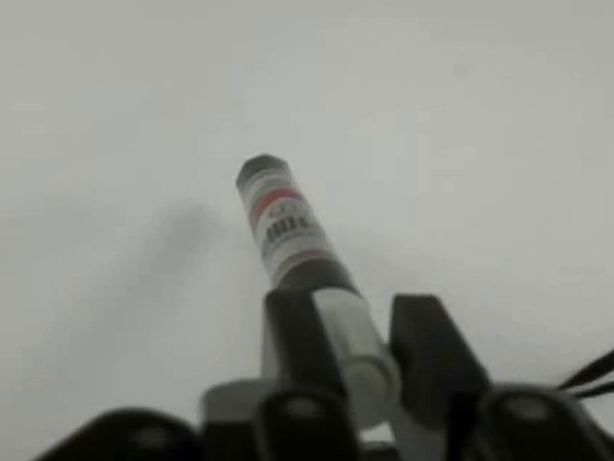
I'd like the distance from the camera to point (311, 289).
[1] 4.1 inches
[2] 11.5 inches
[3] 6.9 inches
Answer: 3
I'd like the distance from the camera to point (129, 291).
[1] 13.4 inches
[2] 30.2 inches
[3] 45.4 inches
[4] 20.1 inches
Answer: 1
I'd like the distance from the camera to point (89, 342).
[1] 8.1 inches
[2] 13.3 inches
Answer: 2
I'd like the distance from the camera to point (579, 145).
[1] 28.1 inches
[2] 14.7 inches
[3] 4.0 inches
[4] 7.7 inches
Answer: 2
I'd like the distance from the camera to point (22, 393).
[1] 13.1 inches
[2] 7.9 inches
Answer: 1
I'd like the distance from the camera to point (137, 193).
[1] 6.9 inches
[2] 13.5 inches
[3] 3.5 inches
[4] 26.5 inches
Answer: 2
